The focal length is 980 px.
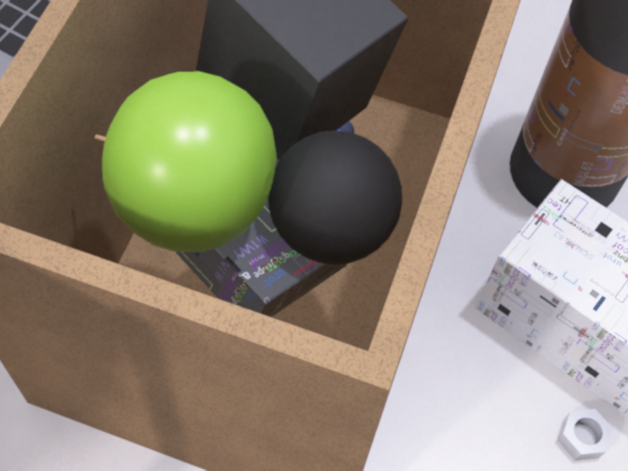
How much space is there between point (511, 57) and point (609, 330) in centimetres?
25.8

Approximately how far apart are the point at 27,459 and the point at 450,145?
31.6 centimetres

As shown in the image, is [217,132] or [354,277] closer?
[217,132]

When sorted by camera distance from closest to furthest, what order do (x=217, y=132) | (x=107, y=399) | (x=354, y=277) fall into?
(x=217, y=132) → (x=107, y=399) → (x=354, y=277)

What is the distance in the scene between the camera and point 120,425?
1.789ft

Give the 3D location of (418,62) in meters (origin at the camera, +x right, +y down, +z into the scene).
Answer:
(0.069, -0.114, 0.648)

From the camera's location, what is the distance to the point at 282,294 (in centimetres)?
48.6

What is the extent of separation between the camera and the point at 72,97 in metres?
0.470

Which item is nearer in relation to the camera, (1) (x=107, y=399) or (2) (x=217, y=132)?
(2) (x=217, y=132)

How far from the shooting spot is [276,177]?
0.474 meters

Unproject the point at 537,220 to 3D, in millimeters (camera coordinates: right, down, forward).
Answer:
(129, -9, 569)

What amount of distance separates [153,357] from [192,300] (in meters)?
0.061

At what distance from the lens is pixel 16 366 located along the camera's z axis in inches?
20.33

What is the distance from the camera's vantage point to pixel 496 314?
0.607 m

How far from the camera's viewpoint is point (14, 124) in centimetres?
42.0

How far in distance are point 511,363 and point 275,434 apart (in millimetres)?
204

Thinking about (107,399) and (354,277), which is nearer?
(107,399)

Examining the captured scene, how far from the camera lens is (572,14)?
21.10 inches

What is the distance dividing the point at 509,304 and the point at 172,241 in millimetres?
238

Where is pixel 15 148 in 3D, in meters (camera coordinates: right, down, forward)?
(-0.132, -0.039, 0.428)

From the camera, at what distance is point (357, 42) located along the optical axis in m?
0.478

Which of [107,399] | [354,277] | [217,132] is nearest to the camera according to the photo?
[217,132]

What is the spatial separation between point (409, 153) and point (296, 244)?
0.219 meters
